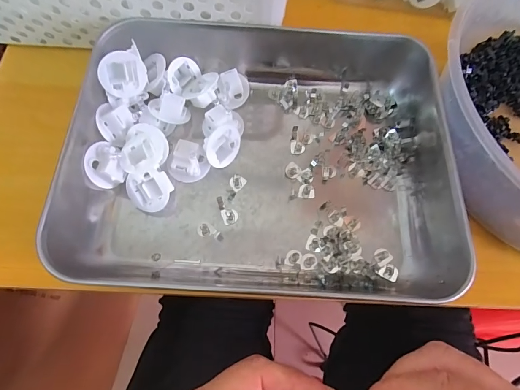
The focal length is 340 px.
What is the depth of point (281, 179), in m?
0.223
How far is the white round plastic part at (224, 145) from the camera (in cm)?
25.5
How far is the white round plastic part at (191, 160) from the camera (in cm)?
25.2
